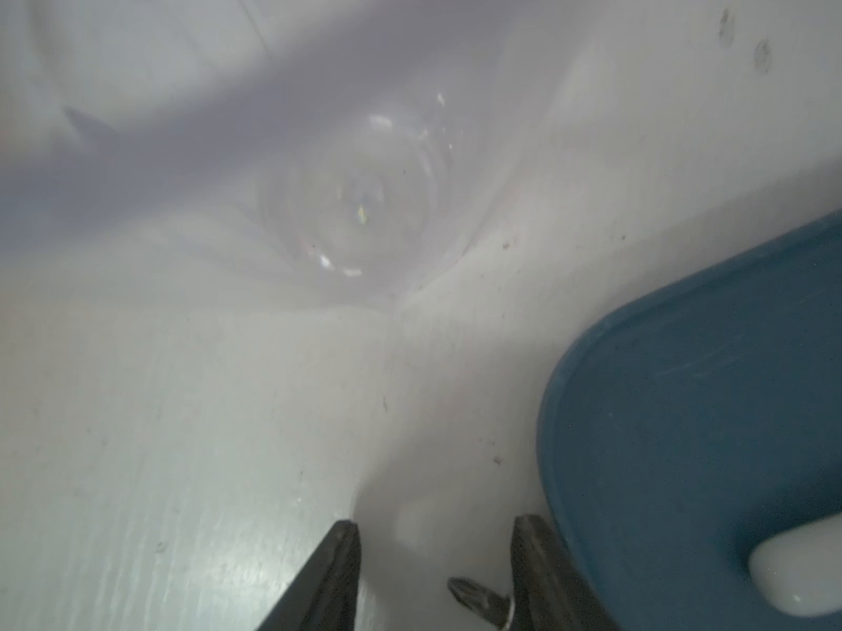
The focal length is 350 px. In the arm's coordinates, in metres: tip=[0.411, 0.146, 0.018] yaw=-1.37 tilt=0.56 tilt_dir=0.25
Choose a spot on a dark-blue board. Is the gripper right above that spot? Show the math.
Dark-blue board: pixel (701, 410)
Spot straight below the gripper: (419, 519)
Offset right in the image: about 0.079 m
Offset up in the image: about 0.030 m
Image right, in the arm's axes = (cos(yaw), sin(yaw)) = (cos(-1.37), sin(-1.37)) = (0.199, -0.980)
Image up, in the arm's axes = (-sin(yaw), cos(yaw)) = (0.980, 0.199)
Move = offset right * image right + offset up * image up = 0.079 * (0.199, -0.980) + 0.030 * (0.980, 0.199) = (0.045, -0.071) m
Target = tip + move = (0.411, 0.146) + (0.045, -0.071) = (0.456, 0.075) m
Distance to move = sqrt(0.045^2 + (-0.071)^2) = 0.084 m
Lined up (within 0.02 m)? 0.084 >= 0.02, so no
